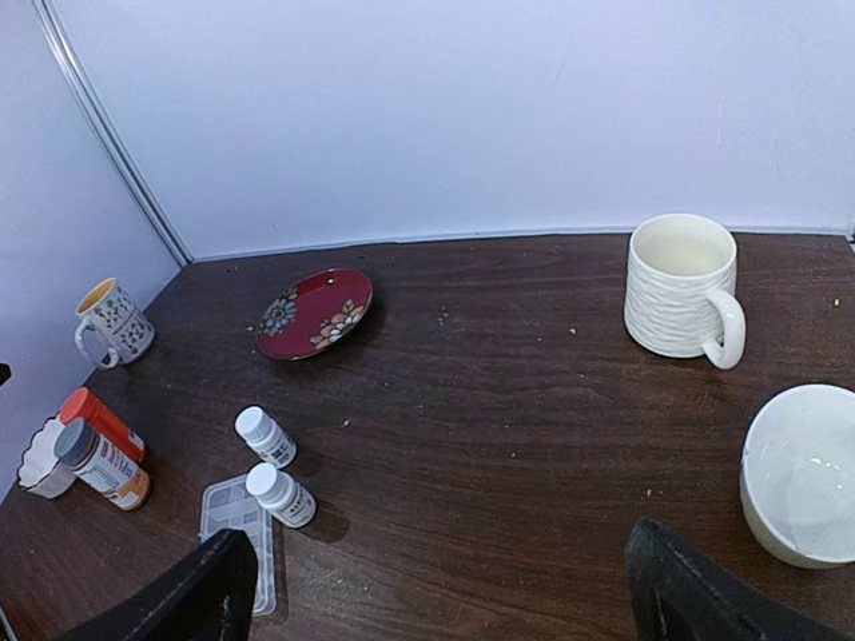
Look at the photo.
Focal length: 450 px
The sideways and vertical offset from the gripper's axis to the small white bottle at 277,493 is 12 centimeters to the left and 15 centimeters down.
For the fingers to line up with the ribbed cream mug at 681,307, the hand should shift 19 centimeters to the right.
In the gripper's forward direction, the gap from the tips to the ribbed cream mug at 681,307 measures 23 centimeters.
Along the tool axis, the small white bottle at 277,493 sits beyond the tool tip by 16 centimeters.
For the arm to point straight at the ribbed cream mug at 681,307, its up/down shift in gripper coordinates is 3 centimeters down.
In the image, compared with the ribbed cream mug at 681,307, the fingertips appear lower.
